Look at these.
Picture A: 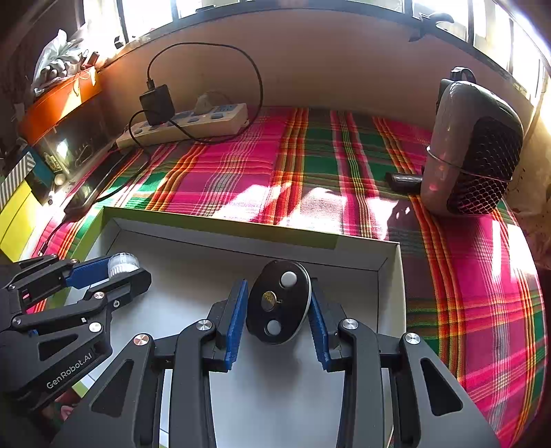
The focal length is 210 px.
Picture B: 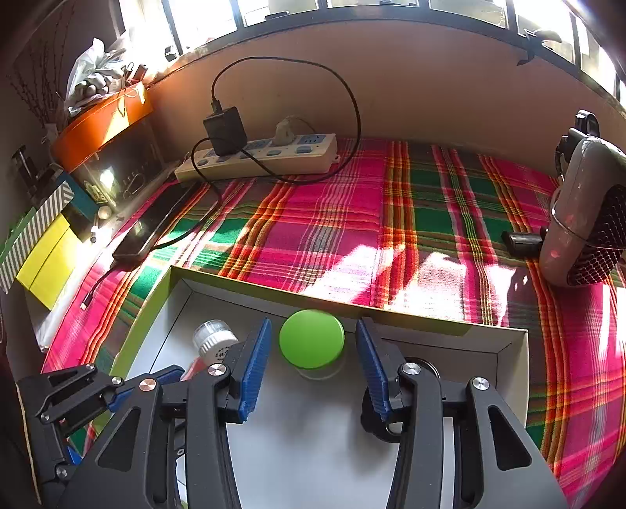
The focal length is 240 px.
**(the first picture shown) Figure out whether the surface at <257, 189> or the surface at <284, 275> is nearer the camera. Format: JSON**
{"answer": "surface at <284, 275>"}

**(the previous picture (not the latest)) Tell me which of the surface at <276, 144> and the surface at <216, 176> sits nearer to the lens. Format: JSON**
{"answer": "surface at <216, 176>"}

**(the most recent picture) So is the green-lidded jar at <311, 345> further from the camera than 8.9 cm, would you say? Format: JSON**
{"answer": true}

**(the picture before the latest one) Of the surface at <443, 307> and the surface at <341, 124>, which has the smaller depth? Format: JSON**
{"answer": "surface at <443, 307>"}

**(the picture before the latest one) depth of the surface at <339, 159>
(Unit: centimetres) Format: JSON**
{"answer_cm": 22.4}

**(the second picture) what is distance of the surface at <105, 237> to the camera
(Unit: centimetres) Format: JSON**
{"answer_cm": 30.5}

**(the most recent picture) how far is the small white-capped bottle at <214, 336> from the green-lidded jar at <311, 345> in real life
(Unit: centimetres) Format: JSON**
{"answer_cm": 5.9}

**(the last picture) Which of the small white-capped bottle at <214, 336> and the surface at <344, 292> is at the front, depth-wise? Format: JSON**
{"answer": "small white-capped bottle at <214, 336>"}

